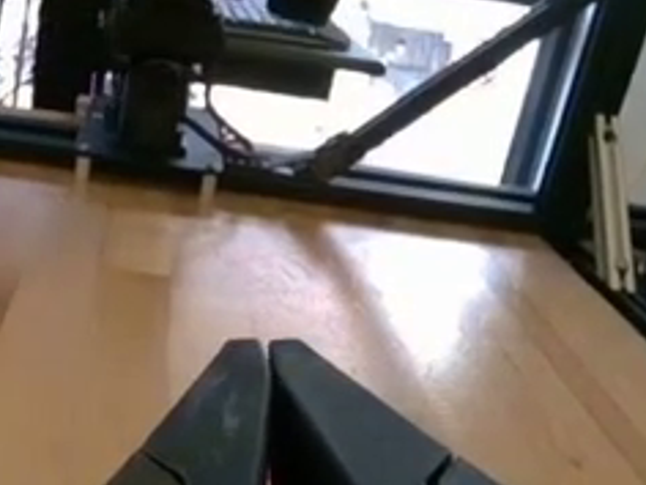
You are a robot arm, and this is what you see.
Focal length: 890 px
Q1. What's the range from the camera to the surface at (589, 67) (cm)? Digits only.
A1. 77.0

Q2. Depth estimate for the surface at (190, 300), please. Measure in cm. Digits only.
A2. 54.9

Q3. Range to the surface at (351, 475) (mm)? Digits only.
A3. 73

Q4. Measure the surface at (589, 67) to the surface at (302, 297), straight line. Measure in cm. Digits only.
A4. 34.2

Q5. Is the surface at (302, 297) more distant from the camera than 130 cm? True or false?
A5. false

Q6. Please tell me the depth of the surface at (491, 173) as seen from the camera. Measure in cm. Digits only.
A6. 85.5

